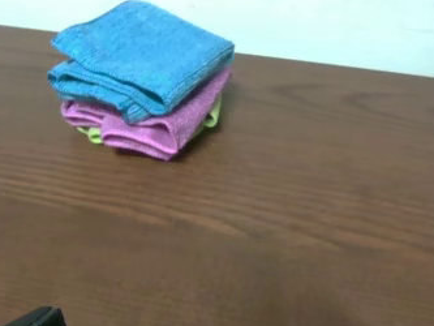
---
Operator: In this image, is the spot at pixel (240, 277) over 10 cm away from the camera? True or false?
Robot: true
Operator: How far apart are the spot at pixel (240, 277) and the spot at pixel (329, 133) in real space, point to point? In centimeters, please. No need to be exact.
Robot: 22 cm
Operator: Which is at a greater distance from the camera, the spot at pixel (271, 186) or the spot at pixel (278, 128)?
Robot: the spot at pixel (278, 128)
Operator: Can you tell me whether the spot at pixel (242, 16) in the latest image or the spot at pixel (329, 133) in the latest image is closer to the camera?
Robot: the spot at pixel (329, 133) in the latest image
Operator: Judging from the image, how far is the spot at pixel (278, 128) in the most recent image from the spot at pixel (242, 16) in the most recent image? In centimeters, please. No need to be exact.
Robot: 23 cm
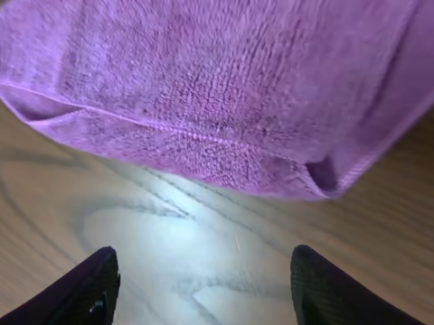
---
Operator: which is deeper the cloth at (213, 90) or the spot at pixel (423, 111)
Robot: the cloth at (213, 90)
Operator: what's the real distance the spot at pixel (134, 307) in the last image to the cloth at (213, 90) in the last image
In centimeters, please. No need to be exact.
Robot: 16 cm
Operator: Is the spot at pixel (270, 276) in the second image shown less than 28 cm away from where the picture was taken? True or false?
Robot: true
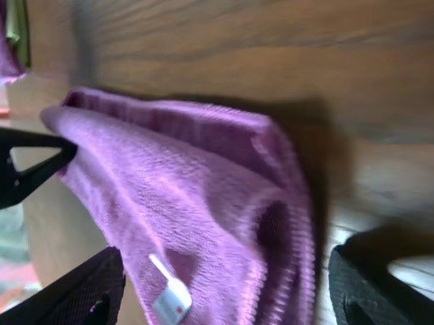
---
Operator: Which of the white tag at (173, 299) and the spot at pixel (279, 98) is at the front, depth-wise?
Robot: the spot at pixel (279, 98)
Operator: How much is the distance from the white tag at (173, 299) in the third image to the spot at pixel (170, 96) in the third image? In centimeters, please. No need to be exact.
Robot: 10 cm
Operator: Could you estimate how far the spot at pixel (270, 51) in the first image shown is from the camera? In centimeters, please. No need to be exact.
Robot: 62 cm
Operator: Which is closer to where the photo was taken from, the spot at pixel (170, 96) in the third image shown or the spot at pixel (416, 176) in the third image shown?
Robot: the spot at pixel (416, 176) in the third image shown
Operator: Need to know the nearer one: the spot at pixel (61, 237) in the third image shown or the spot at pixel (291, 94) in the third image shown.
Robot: the spot at pixel (291, 94) in the third image shown
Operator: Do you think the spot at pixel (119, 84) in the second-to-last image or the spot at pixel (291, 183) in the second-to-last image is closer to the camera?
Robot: the spot at pixel (291, 183) in the second-to-last image
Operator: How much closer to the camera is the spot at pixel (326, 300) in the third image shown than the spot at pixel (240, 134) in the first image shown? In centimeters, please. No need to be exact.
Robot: 34 cm
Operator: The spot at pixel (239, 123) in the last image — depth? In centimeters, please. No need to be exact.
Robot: 11 cm
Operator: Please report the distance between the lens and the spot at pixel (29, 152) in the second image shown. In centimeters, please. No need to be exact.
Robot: 22 cm
